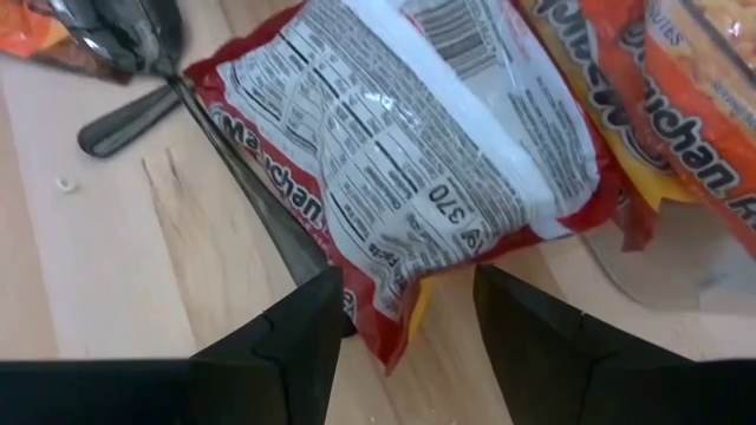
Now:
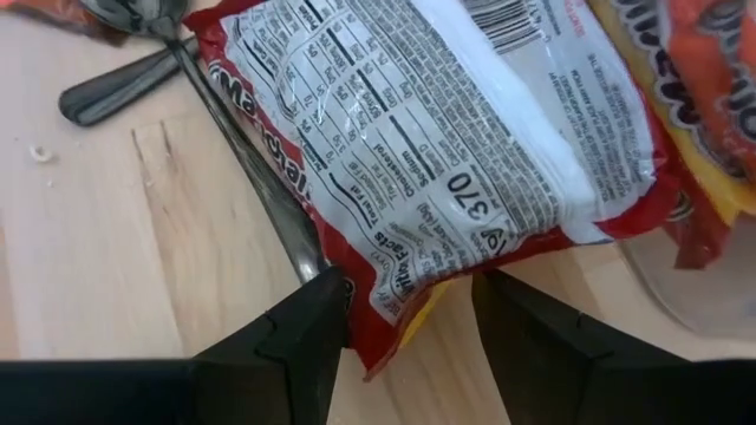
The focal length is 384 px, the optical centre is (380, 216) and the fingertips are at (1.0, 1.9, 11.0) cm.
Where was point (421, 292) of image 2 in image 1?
[413, 288]
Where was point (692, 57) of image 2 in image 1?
[616, 68]
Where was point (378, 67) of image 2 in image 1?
[360, 99]
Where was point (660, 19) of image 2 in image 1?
[589, 36]
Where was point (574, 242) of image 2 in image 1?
[542, 238]
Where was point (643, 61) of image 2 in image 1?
[578, 74]
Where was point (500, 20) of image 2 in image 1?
[461, 51]
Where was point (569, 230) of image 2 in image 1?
[537, 227]
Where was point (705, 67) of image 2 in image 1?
[626, 77]
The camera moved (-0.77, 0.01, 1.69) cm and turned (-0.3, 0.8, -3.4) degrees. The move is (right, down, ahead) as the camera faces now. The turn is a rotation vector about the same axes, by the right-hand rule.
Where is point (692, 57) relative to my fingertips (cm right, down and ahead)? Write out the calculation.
Match in image 1: (616, 68)
Lens distortion: small
Without the rotation = (616, 68) rotated by (0.3, -0.8, 3.4) degrees = (617, 81)
Shift in x = 617 − 692 = -75 px
Pixels from centre = 617 − 380 = 237 px
Depth = (focal length × move right − pixels from centre × move ahead) / shift = (384 × (-0.77) − 237 × 1.69) / (-75) = (-295.68 − 400.53) / (-75) = -696.21 / (-75) = 9.3 cm
Right of the camera ≈ 7.7 cm
Down from the camera ≈ -3.9 cm
From the fingertips = (right, down, depth) − fingertips = (7.7, -3.9, 9.3) − (1.0, 1.9, 11.0) = (6.7, -5.8, -1.7) cm
If I closed now, would that point be between the fingertips? no
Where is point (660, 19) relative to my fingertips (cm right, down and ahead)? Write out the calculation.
Match in image 1: (589, 36)
Lens distortion: small
Without the rotation = (589, 36) rotated by (0.3, -0.8, 3.4) degrees = (593, 47)
Shift in x = 593 − 660 = -67 px
Pixels from centre = 593 − 380 = 213 px
Depth = (focal length × move right − pixels from centre × move ahead) / shift = (384 × (-0.77) − 213 × 1.69) / (-67) = (-295.68 − 359.97) / (-67) = -655.65 / (-67) = 9.8 cm
Right of the camera ≈ 7.3 cm
Down from the camera ≈ -5.1 cm
From the fingertips = (right, down, depth) − fingertips = (7.3, -5.1, 9.8) − (1.0, 1.9, 11.0) = (6.3, -7.0, -1.2) cm
If I closed now, would that point be between the fingertips? no
